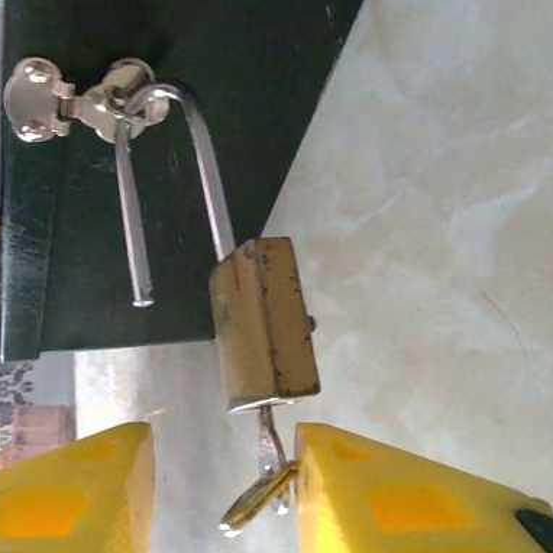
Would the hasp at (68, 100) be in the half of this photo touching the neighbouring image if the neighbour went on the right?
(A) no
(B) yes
A
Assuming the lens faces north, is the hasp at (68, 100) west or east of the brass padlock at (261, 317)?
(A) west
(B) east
A
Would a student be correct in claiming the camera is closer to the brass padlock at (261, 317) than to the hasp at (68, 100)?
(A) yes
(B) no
A
